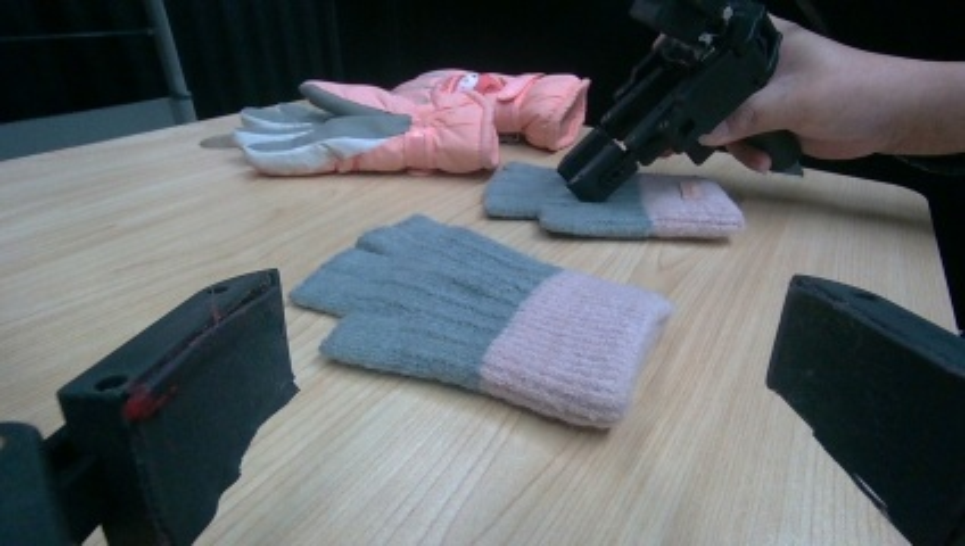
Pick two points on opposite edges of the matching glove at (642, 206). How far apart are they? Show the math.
Actual span ≈ 15.6 cm
Endpoints: (485, 193), (744, 216)
Apparent span = √((744 - 485)² + (216 - 193)²) = 260 px
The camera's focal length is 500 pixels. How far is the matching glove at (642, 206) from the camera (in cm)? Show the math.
Distance = focal length × actual span / apparent span = 500 × 15.6 / 260 = 30.0 cm
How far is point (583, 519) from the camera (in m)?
0.140
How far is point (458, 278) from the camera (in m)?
0.227
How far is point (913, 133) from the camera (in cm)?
28.8
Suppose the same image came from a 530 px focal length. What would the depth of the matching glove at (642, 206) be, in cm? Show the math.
Distance = focal length × actual span / apparent span = 530 × 15.6 / 260 = 31.8 cm
